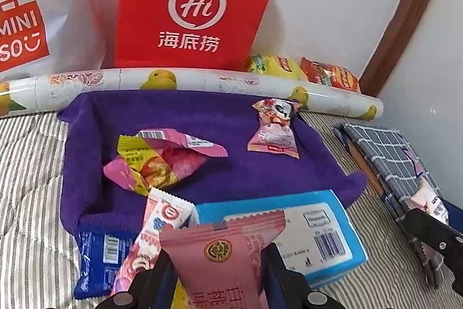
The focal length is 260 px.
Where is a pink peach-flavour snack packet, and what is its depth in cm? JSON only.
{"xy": [228, 279], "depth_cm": 10.6}
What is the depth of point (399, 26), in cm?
49.1
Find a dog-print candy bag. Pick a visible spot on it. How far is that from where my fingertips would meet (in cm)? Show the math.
Where the fingertips would meet: pixel (218, 251), depth ≈ 13.1 cm
Dog-print candy bag: pixel (274, 131), depth ≈ 34.8 cm
Ahead = object depth - fingertip depth = 34.8 - 13.1 = 21.7 cm
Right of the fingertips ≈ 7.7 cm
Down from the fingertips ≈ -10.6 cm
Distance = √(ahead² + right² + down²) = √(21.7² + 7.7² + (-10.6)²) = 25.3 cm
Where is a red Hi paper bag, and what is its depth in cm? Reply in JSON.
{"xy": [194, 1], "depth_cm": 30.2}
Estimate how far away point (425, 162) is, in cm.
54.1
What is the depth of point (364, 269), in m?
0.280
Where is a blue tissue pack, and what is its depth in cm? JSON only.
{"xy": [312, 237], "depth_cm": 21.4}
